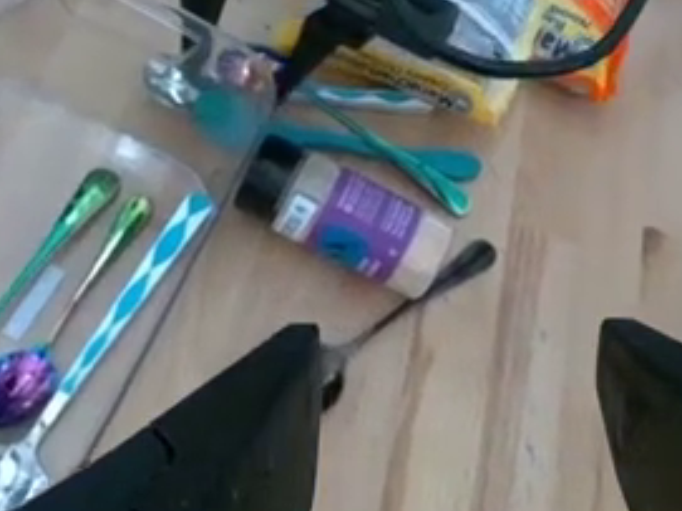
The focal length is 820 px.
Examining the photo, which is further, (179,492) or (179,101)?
(179,101)

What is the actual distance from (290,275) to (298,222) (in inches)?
1.45

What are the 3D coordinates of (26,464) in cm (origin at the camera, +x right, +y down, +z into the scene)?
(-13.3, 8.8, 35.9)

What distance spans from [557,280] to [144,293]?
0.787ft

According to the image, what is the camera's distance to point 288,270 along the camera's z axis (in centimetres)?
44.1

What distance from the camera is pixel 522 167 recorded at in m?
0.510

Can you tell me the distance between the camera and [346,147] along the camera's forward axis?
1.563ft

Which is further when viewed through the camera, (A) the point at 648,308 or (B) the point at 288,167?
(A) the point at 648,308

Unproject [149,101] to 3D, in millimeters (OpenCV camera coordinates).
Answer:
(-106, -86, 457)

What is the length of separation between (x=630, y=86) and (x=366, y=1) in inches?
11.09

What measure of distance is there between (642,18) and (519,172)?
0.193 metres

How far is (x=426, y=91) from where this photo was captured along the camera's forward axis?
485mm

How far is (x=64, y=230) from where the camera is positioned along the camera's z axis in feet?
1.344

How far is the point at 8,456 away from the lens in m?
0.357

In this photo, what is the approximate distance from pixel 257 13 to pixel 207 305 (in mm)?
191

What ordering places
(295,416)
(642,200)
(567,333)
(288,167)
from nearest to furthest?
(295,416) → (288,167) → (567,333) → (642,200)

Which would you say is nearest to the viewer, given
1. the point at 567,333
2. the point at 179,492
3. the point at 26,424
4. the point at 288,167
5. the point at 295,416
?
the point at 179,492

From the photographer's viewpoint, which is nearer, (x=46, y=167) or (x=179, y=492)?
(x=179, y=492)

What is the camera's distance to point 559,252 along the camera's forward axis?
1.621 ft

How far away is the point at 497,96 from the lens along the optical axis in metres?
0.477

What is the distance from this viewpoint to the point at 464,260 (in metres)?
0.470

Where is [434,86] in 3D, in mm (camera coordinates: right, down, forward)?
(56, -101, 480)

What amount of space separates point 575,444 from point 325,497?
0.144m
